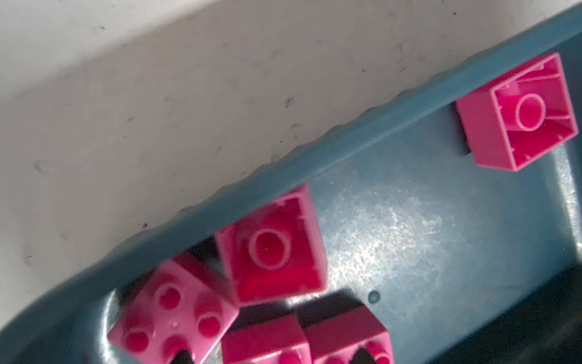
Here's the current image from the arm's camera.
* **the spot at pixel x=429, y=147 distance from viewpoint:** 15.2cm
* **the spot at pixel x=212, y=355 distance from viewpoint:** 14.3cm
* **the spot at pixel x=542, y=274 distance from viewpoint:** 18.2cm
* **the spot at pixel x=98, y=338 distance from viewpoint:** 12.5cm
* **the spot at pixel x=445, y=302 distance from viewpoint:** 16.9cm
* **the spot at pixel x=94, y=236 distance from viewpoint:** 12.6cm
